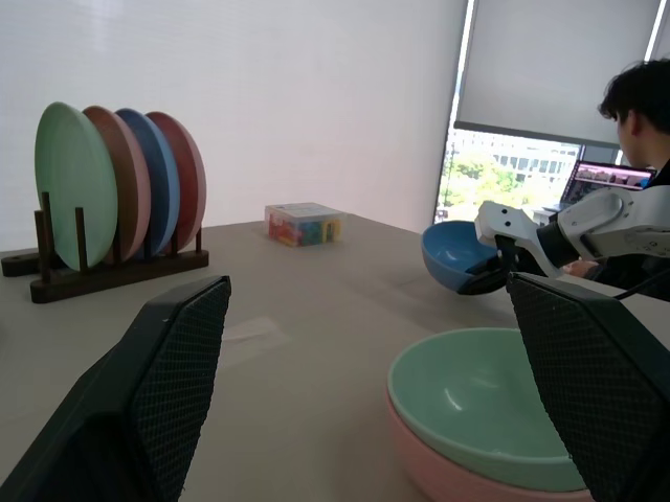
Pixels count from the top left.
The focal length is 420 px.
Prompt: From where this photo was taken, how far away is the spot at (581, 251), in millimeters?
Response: 423 mm

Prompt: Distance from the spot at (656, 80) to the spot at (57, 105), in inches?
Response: 43.3 in

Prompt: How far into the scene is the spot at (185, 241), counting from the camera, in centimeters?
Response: 57.8 cm

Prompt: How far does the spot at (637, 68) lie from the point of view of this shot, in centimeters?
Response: 89.0 cm

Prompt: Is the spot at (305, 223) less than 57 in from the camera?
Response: yes

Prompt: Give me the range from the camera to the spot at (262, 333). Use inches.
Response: 16.9 in

